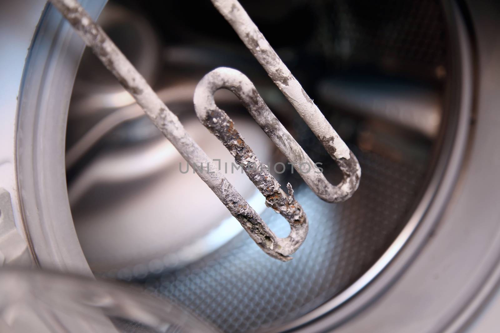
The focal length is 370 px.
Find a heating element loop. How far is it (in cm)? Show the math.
Pixel: (269, 128)
Opposite edges: (198, 83), (350, 195)
Apparent size = √((350 - 198)² + (195 - 83)²) = 189 px
Real size ≈ 6.5 cm
Distance = focal length · real size / apparent size = 370 · 6.5 / 189 = 12.7 cm
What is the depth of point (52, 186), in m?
0.131
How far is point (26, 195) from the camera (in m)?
0.127
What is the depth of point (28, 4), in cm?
12.1
